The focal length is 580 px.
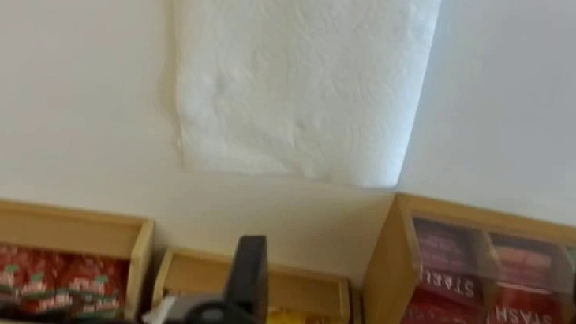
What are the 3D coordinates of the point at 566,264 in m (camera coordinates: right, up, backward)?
(0.220, -0.081, -0.444)

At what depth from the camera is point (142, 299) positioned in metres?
0.487

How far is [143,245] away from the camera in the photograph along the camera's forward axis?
471 mm

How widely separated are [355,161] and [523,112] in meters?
0.131

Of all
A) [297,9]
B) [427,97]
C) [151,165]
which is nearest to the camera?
[297,9]

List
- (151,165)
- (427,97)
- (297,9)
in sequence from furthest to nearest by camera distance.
(151,165) → (427,97) → (297,9)

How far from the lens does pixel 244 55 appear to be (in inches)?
16.16

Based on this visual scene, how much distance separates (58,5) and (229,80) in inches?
4.87

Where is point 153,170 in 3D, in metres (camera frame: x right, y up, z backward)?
(-0.108, -0.007, -0.472)

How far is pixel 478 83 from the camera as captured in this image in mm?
419

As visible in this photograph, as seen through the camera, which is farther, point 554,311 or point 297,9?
point 554,311

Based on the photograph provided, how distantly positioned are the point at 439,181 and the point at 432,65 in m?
0.102

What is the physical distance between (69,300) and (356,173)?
239 millimetres

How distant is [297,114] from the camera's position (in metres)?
0.431

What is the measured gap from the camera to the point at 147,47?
16.42 inches

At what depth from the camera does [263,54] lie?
409 millimetres

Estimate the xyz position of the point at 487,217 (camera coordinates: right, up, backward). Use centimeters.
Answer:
(16.6, -4.6, -47.3)

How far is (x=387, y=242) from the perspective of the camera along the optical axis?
47.8 cm

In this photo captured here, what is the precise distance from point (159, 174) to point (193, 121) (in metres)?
0.061

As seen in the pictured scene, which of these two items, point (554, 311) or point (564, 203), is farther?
point (564, 203)

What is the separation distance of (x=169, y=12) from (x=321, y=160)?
0.156 m

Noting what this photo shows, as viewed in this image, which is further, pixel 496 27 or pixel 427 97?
pixel 427 97

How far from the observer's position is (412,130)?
44.2 cm
